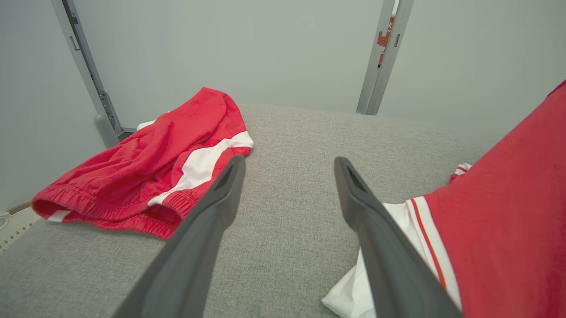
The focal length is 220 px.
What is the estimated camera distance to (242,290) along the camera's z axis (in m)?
0.168

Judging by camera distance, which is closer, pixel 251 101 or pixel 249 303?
pixel 249 303

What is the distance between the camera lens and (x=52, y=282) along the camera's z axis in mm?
165

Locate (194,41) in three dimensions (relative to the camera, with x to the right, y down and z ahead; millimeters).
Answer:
(-280, -356, 686)

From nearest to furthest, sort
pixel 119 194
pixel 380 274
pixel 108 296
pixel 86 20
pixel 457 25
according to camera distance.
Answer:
pixel 380 274 → pixel 108 296 → pixel 119 194 → pixel 457 25 → pixel 86 20

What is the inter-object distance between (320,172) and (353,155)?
64 millimetres

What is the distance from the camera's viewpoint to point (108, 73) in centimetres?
77.4

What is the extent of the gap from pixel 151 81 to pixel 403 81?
34.16 inches

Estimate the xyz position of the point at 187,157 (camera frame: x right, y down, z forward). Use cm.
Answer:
(-10.8, 0.6, 24.7)

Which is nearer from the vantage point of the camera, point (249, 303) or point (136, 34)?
point (249, 303)

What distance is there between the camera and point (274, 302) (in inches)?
6.43

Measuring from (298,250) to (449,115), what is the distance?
2.629 feet

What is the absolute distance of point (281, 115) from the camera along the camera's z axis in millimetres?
417

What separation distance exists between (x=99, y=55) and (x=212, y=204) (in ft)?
3.206

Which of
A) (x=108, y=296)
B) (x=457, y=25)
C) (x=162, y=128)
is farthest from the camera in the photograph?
(x=457, y=25)

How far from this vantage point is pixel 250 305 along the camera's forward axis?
0.161 m

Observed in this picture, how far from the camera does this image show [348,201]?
82 mm

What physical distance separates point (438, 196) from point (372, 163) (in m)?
0.087

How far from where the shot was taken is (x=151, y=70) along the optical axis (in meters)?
0.752

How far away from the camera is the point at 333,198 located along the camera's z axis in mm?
240

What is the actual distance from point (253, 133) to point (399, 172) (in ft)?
0.714

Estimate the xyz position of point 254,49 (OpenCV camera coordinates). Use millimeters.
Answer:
(-86, -327, 682)

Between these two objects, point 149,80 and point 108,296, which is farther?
point 149,80
